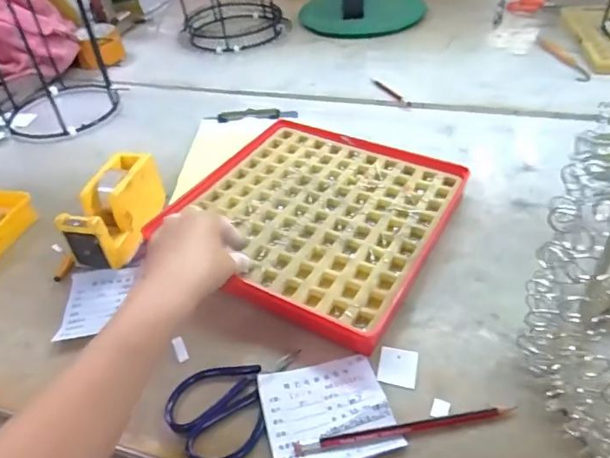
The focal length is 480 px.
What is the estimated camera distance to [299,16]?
1003 mm

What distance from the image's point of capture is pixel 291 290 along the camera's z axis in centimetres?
45.7

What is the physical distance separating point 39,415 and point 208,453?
0.441 feet

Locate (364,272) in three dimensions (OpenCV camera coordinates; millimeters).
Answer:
(58, 43, 475)

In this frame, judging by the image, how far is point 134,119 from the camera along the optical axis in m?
0.78

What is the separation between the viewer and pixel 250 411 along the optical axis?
1.278 ft

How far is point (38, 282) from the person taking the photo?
52.3cm

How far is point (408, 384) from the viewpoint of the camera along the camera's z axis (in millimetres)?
395

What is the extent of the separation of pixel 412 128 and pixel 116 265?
1.447 ft

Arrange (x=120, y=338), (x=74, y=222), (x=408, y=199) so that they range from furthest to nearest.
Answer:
(x=408, y=199) > (x=74, y=222) > (x=120, y=338)

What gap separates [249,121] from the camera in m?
0.74

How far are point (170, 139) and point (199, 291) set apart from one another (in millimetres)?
435

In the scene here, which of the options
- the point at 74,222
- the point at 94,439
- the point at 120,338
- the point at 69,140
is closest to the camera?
the point at 94,439

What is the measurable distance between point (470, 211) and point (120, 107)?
1.894 feet

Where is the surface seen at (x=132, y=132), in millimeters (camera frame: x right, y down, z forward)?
(-269, -151, 755)

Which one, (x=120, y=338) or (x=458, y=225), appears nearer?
(x=120, y=338)

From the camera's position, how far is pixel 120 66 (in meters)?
0.91

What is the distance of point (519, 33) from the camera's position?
0.88 meters

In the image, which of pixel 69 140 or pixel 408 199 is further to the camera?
pixel 69 140

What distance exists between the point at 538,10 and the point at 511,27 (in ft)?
0.34

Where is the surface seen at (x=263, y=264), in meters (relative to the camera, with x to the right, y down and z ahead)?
(-0.041, 0.035, 0.478)

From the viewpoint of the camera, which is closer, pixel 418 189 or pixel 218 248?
pixel 218 248

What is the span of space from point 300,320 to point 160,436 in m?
0.15
